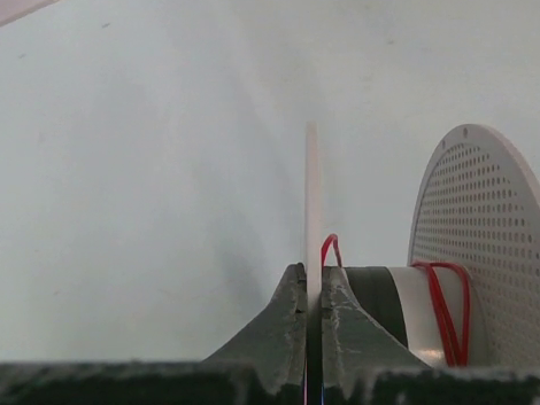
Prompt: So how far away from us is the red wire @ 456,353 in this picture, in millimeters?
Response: 165 mm

